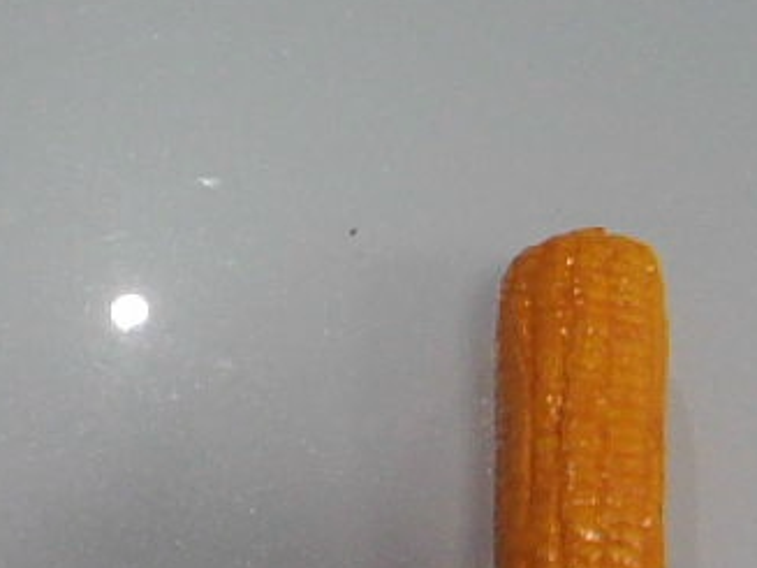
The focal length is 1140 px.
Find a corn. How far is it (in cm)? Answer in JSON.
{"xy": [584, 432], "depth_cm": 27.9}
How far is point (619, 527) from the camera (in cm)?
27.0
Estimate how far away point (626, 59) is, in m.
0.384
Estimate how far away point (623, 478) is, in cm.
27.5
